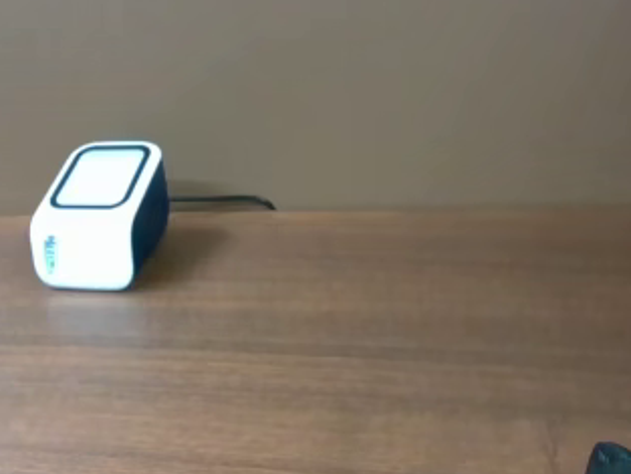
Could you check which is nearer to the camera, the spot at (79, 277) or the spot at (41, 430)?
Answer:
the spot at (41, 430)
Of the spot at (452, 440) and the spot at (629, 154), which one is farther from the camera?
Answer:
the spot at (629, 154)
Work out how far the spot at (5, 71) is from the spot at (452, 440).
Answer:
52 centimetres
Which object, the spot at (537, 362) or the spot at (5, 71), has more distance to the camera?
Answer:
the spot at (5, 71)
Find the real distance, not the image one, between the spot at (537, 362) and the spot at (452, 162).
Answer:
24 centimetres
does the camera sit more than 25 centimetres from the spot at (452, 162)
Answer:
yes
How far is the spot at (79, 277) from the spot at (41, 430)?
Answer:
16 centimetres
